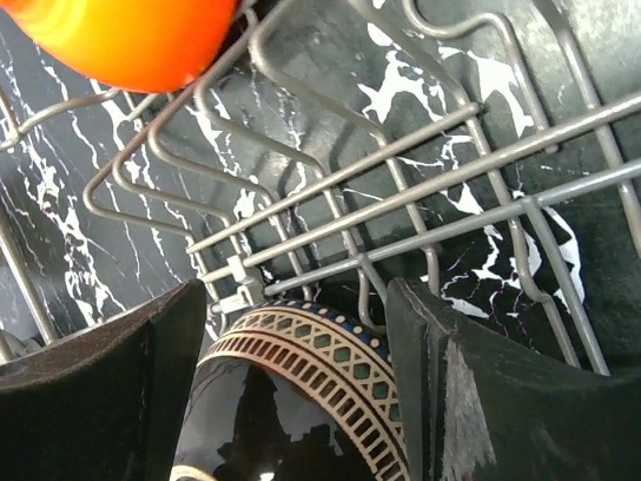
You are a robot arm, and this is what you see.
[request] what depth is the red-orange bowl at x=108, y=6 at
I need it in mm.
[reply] Approximately 138 mm.
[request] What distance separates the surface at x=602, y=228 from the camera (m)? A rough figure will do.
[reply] Approximately 0.12 m.
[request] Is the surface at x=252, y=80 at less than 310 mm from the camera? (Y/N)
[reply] Y.
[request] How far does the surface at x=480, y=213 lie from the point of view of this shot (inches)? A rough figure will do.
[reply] Approximately 6 in.
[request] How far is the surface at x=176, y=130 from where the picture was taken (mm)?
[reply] Approximately 214 mm.
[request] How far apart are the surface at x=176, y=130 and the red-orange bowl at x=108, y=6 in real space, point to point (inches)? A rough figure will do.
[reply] Approximately 3 in.
